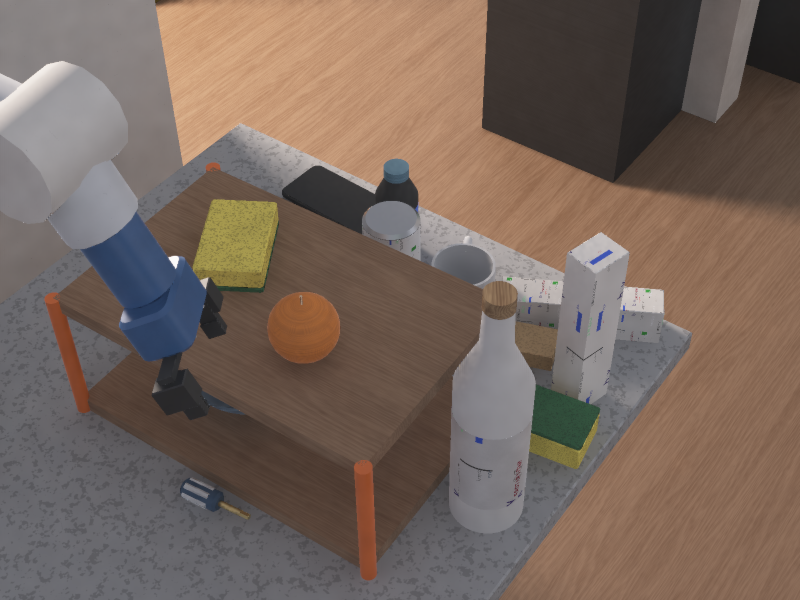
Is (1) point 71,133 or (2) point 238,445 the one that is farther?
(2) point 238,445

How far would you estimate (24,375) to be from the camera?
139.0 centimetres

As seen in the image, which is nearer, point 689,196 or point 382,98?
point 689,196

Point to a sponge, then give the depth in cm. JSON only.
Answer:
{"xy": [237, 244], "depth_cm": 124.4}

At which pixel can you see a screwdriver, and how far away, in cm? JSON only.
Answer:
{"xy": [207, 497], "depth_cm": 124.4}

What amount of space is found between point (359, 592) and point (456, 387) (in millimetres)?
232

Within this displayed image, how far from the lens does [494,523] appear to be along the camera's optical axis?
122.4 centimetres

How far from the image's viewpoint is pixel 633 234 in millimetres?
2445

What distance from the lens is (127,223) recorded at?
33.43 inches

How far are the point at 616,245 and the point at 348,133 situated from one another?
153.3 centimetres

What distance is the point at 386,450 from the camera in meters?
1.115

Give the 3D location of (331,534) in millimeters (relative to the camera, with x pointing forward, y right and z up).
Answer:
(1216, -67, -231)

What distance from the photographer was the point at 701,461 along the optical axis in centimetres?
205.0

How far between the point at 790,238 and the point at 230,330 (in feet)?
5.090

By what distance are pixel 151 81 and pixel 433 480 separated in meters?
0.797

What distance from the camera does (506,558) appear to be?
3.987 feet

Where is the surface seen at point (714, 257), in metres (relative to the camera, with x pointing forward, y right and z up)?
(2.396, 0.610, 0.082)

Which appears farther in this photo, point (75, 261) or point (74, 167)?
point (75, 261)

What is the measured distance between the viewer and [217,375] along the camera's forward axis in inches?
45.73
